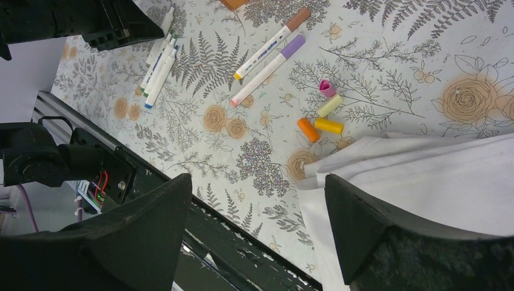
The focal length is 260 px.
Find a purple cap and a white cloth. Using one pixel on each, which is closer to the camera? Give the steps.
Purple cap: at (297, 42), depth ≈ 31.7 cm
White cloth: at (441, 177), depth ≈ 22.4 cm
Depths: 22.4 < 31.7
Closer to the camera: white cloth
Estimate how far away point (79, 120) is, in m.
0.53
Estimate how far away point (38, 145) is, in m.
0.36
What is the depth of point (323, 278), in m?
0.28
